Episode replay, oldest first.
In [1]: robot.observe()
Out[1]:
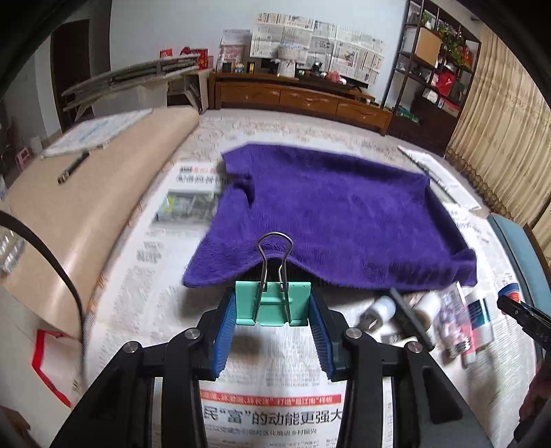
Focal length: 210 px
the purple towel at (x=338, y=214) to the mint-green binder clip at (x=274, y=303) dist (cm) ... 18
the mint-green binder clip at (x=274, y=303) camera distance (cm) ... 11
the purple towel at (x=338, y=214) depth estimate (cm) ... 25
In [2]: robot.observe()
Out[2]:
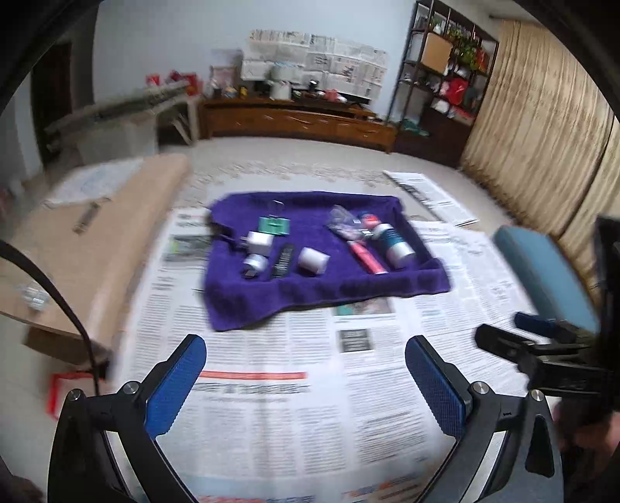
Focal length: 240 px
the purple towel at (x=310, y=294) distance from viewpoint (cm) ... 28
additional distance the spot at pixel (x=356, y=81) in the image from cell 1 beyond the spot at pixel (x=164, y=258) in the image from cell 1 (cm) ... 134
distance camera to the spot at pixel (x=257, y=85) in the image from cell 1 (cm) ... 152
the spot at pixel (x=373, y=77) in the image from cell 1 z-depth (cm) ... 146
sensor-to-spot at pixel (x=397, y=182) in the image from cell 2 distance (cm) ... 60
